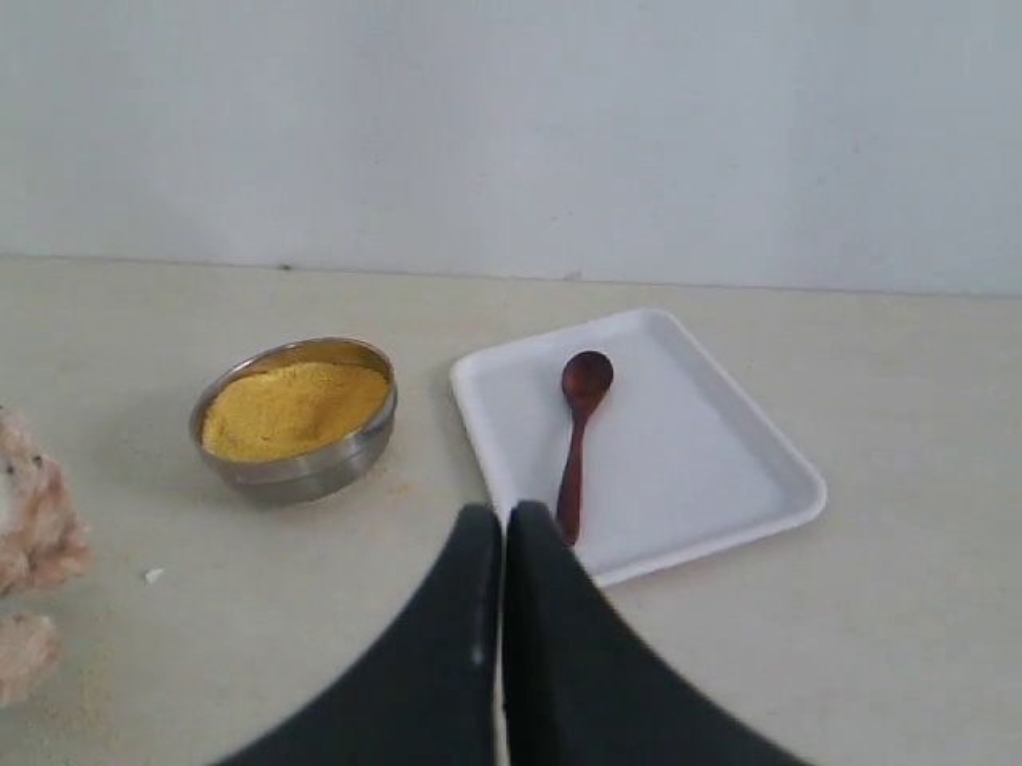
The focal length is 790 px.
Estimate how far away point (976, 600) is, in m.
0.416
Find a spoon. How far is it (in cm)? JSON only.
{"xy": [586, 375], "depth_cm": 60.1}
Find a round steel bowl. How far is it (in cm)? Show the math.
Pixel: (307, 477)
Edge pixels: (197, 447), (397, 398)
Apparent span = sqrt((397 - 197)^2 + (447 - 398)^2) = 206 px
Physical span ≈ 13.2 cm
Distance = focal length * physical span / apparent span = 790 * 13.2 / 206 = 50.6 cm
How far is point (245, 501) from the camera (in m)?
0.556
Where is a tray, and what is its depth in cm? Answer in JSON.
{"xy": [693, 477], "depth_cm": 51.6}
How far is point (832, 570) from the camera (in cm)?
44.4
